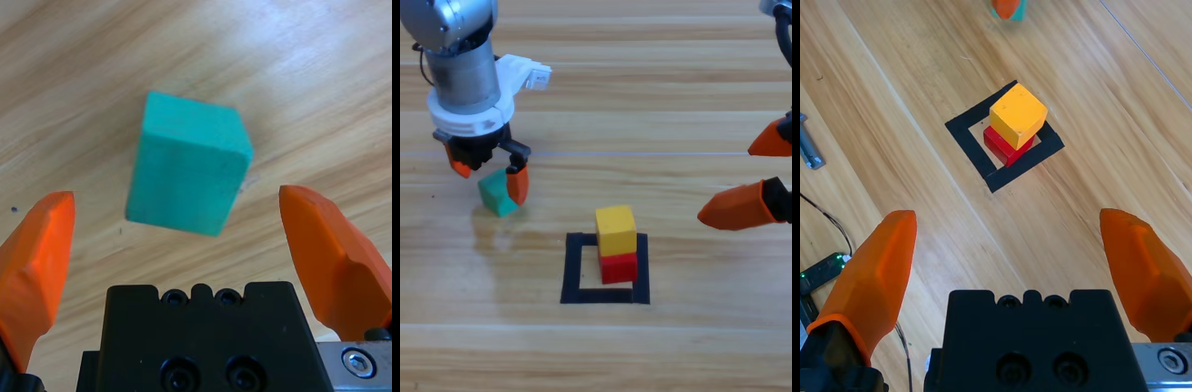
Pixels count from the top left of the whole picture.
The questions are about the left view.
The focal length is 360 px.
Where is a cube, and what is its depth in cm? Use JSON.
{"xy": [188, 165], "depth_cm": 12.7}
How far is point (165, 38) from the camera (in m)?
0.14
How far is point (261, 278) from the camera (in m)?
0.22
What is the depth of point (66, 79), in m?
0.15
